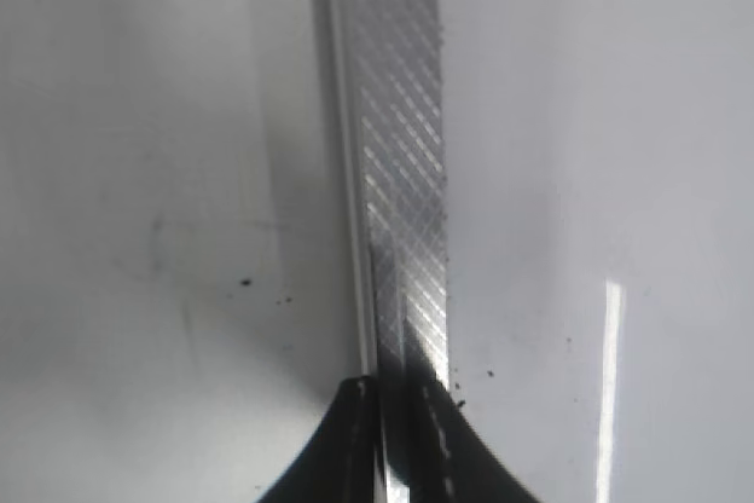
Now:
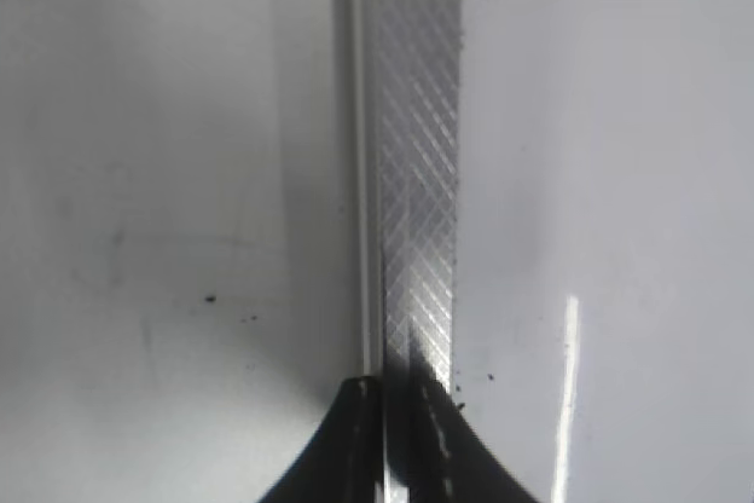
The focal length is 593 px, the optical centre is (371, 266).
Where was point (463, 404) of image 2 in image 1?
[463, 401]
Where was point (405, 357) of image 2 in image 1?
[400, 357]
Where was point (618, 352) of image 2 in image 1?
[624, 344]
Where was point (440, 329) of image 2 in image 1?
[435, 327]
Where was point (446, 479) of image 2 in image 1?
on the gripper
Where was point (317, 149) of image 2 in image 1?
[304, 153]
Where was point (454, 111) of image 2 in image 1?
[438, 109]
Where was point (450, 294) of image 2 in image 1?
[443, 292]
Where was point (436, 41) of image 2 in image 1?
[415, 40]
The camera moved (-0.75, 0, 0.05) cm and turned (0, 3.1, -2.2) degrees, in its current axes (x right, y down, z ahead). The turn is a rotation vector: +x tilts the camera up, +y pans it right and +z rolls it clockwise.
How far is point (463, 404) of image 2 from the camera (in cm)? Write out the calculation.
Match in image 1: (463, 401)
Lens distortion: small
With the camera's turn undone = (463, 401) rotated by (0, -3.1, 2.2) degrees = (425, 403)
Parallax in x = 425 - 463 = -38 px
Pixels from centre = 425 - 371 = 54 px
Depth = (focal length · move right - pixels from centre · move ahead) / parallax = (593 · (-0.75) - 54 · 0.05) / (-38) = (-444.75 - 2.7) / (-38) = -447.45 / (-38) = 11.8 cm
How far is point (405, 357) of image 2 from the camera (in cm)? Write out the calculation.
Match in image 1: (400, 357)
Lens distortion: small
With the camera's turn undone = (400, 357) rotated by (0, -3.1, 2.2) degrees = (364, 357)
Parallax in x = 364 - 405 = -41 px
Pixels from centre = 364 - 371 = -7 px
Depth = (focal length · move right - pixels from centre · move ahead) / parallax = (593 · (-0.75) - (-7) · 0.05) / (-41) = (-444.75 - (-0.35)) / (-41) = -444.4 / (-41) = 10.8 cm
